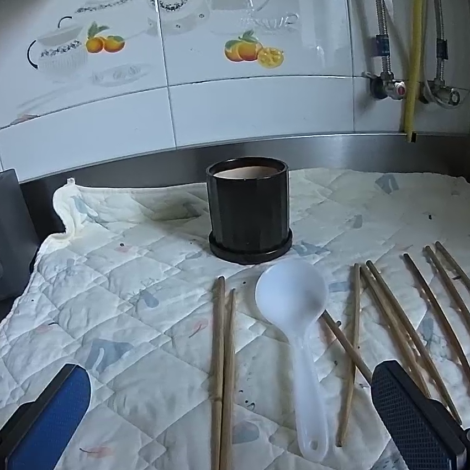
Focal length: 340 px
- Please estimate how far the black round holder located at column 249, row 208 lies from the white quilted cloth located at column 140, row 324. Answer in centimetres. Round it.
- approximately 18 centimetres
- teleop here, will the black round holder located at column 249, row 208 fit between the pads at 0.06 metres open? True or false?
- false
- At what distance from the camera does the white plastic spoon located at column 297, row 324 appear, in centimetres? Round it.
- approximately 32 centimetres
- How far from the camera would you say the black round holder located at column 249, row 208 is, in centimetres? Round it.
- approximately 40 centimetres
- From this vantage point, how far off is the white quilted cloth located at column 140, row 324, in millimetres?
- approximately 345 millimetres
